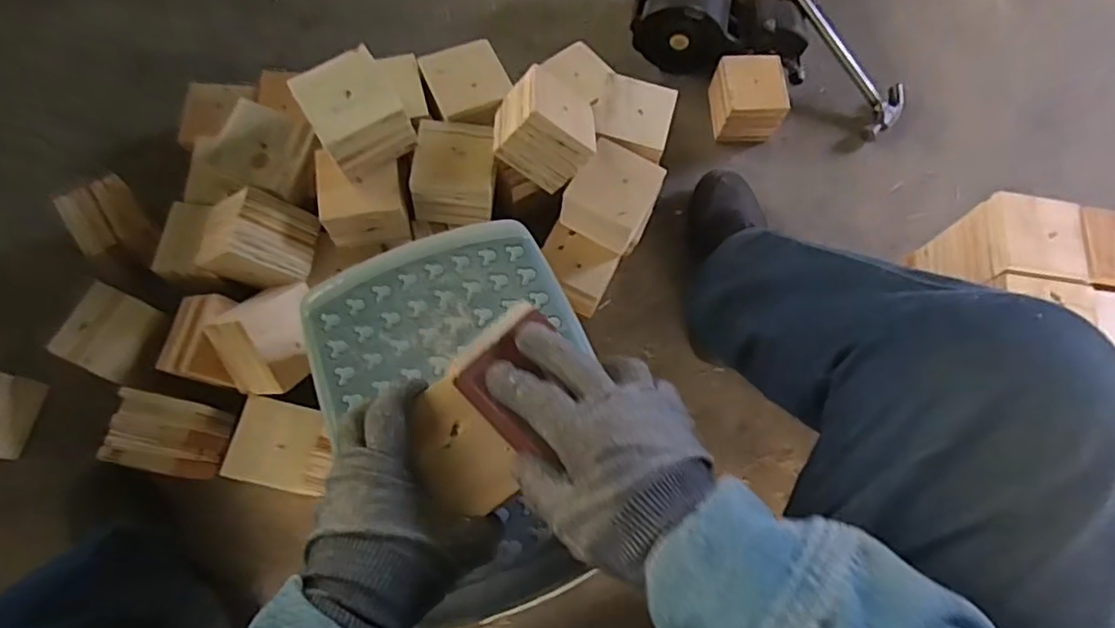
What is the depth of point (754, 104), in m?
0.89
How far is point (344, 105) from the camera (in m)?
0.68
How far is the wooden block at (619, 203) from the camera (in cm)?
79.4
